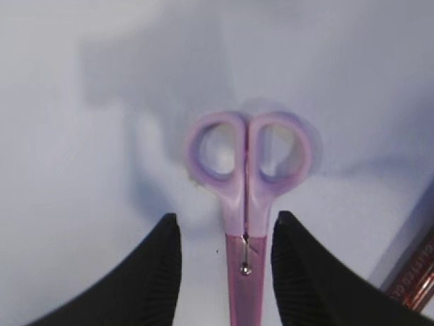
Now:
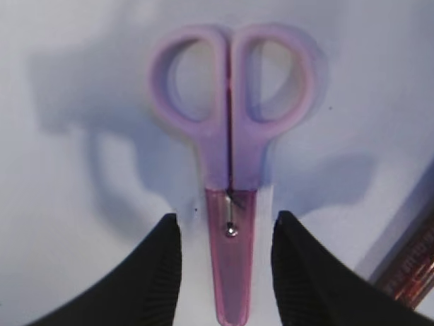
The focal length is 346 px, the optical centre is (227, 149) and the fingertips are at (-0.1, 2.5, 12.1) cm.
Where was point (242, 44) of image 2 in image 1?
[257, 128]
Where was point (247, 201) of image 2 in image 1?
[260, 246]
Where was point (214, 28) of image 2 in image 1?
[237, 115]
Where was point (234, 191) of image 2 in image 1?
[249, 236]
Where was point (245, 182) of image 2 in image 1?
[258, 230]
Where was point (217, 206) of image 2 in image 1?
[235, 249]
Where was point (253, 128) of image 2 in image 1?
[264, 187]
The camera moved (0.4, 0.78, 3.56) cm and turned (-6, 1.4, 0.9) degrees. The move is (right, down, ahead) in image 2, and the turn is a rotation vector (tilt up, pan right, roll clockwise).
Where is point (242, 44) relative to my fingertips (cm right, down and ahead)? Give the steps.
In image 1: (257, 128)
Lens distortion: small
Without the rotation = (257, 128) rotated by (6, -1.4, -0.9) degrees = (248, 91)
Parallax in y = 91 - 44 = 47 px
Pixels from centre = 91 - 149 = -58 px
Depth = (focal length × move down - pixels from centre × move ahead) / parallax = (346 × 0.78 - (-58) × 3.56) / 47 = (269.88 - (-206.48)) / 47 = 476.36 / 47 = 10.1 cm
Right of the camera = (x - centre x) × depth / focal length = (242 - 227) × 10.1 / 346 = 0.4 cm
Down from the camera = (y - centre y) × depth / focal length = (44 - 149) × 10.1 / 346 = -3.1 cm
Offset = (right, down, depth) - fingertips = (0.4, -3.1, 10.1) - (-0.1, 2.5, 12.1) = (0.5, -5.6, -2.0) cm
Is that point where the fingertips would close? no
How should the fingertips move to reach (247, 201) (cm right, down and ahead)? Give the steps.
In image 1: (260, 246)
Lens distortion: small
Without the rotation = (260, 246) rotated by (6, -1.4, -0.9) degrees = (252, 207)
Parallax in y = 207 - 201 = 6 px, too small to triangulate
Estimated depth ≈ 12.5 cm
Right of the camera = (x - centre x) × depth / focal length = (247 - 227) × 12.5 / 346 = 0.7 cm
Down from the camera = (y - centre y) × depth / focal length = (201 - 149) × 12.5 / 346 = 1.9 cm
Offset = (right, down, depth) - fingertips = (0.7, 1.9, 12.5) - (-0.1, 2.5, 12.1) = (0.8, -0.6, 0.4) cm
Is that point where the fingertips would close? maybe
